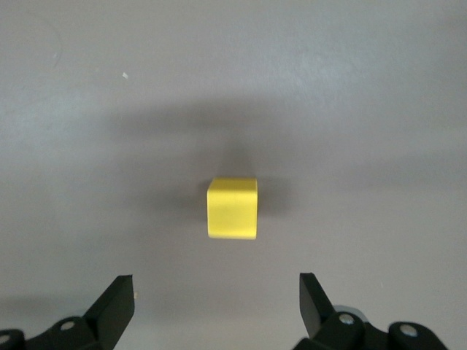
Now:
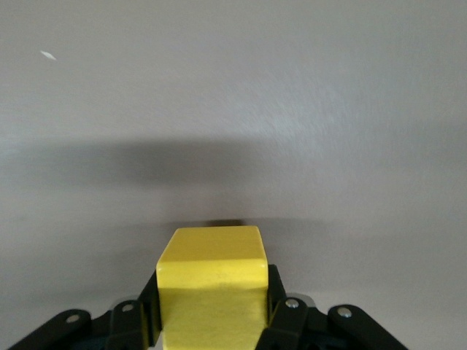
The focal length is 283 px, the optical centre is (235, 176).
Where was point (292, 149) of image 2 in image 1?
[276, 117]
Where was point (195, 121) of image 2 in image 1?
[215, 105]
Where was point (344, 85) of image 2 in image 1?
[306, 73]
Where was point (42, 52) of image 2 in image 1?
[121, 73]
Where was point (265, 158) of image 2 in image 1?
[260, 124]
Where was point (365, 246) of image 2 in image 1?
[328, 174]
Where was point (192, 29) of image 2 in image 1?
[207, 48]
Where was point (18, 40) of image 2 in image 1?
[107, 67]
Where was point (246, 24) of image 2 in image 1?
[240, 40]
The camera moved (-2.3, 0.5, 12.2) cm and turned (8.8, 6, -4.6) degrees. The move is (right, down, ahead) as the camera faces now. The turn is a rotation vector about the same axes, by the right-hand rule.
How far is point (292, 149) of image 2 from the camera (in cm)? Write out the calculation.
In image 1: (276, 117)
Lens distortion: small
With the camera's turn undone = (276, 117) rotated by (-8.8, -6, 4.6) degrees = (248, 164)
Disparity in x = 248 - 292 = -44 px
Pixels from centre = 248 - 235 = 13 px
Depth = (focal length · move right - pixels from centre · move ahead) / disparity = (283 · (-2.3) - 13 · 12.2) / (-44) = (-650.9 - 158.6) / (-44) = -809.5 / (-44) = 18.4 cm
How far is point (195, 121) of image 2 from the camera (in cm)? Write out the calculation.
In image 1: (215, 105)
Lens distortion: small
With the camera's turn undone = (215, 105) rotated by (-8.8, -6, 4.6) degrees = (190, 147)
Disparity in y = 147 - 121 = 26 px
Pixels from centre = 147 - 176 = -29 px
Depth = (focal length · move down - pixels from centre · move ahead) / disparity = (283 · 0.5 - (-29) · 12.2) / 26 = (141.5 - (-353.8)) / 26 = 495.3 / 26 = 19.1 cm
